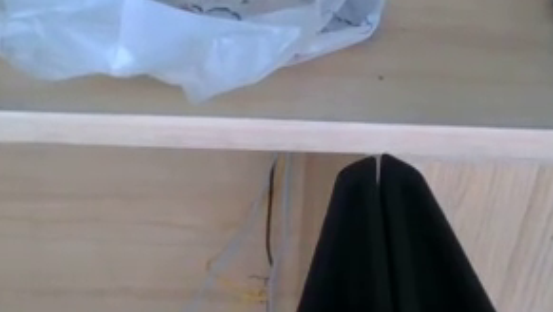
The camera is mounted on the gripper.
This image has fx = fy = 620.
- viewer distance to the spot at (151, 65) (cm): 27.3
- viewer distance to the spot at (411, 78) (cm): 35.7
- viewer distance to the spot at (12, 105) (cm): 30.1
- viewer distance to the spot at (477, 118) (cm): 31.8
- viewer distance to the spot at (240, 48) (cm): 27.0
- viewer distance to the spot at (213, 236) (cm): 90.3
